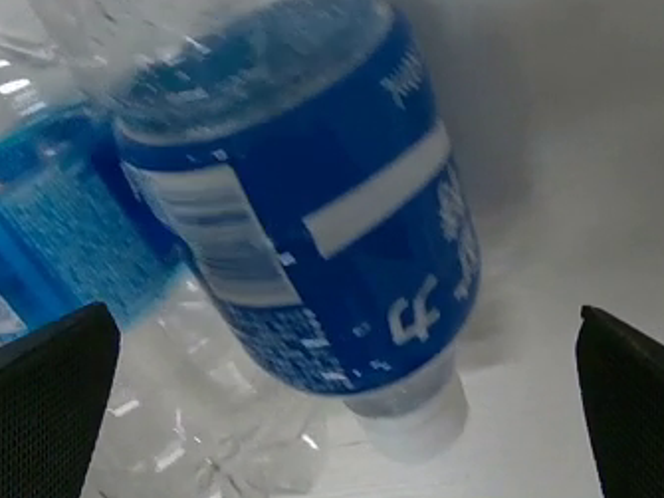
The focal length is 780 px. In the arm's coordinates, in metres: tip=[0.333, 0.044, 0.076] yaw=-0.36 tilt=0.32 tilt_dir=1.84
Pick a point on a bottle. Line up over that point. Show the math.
Bottle: pixel (8, 211)
Where the gripper would land: (351, 302)
Gap right in the image ≈ -0.076 m
Gap up in the image ≈ 0.009 m
Image right, in the arm's axes = (cos(yaw), sin(yaw)) = (cos(-0.36), sin(-0.36)) = (0.936, -0.352)
Image up, in the arm's axes = (-sin(yaw), cos(yaw)) = (0.352, 0.936)
Move = gap right × image right + gap up × image up = -0.076 × (0.936, -0.352) + 0.009 × (0.352, 0.936) = (-0.068, 0.035) m
Target = tip + move = (0.333, 0.044) + (-0.068, 0.035) = (0.265, 0.079) m
Distance to move = √((-0.068)² + 0.035²) = 0.076 m
Lined up before moving (within 0.02 m)? 0.076 ≥ 0.02, so no
